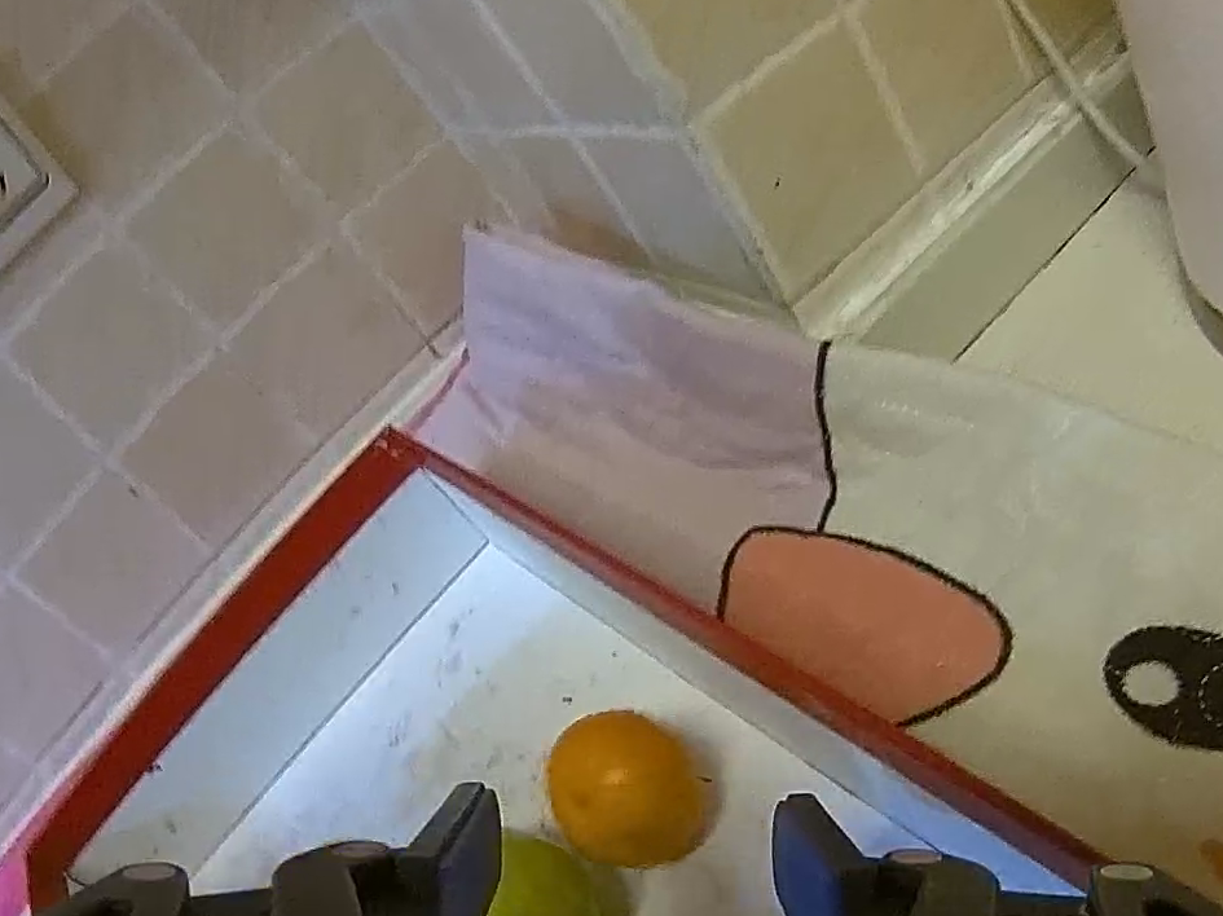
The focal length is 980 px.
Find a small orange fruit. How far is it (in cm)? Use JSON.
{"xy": [623, 785], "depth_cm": 23.2}
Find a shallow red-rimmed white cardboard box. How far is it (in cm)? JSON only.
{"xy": [422, 629], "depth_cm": 36.9}
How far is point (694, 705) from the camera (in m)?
0.278
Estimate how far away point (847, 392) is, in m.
0.283
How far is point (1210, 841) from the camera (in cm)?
17.8
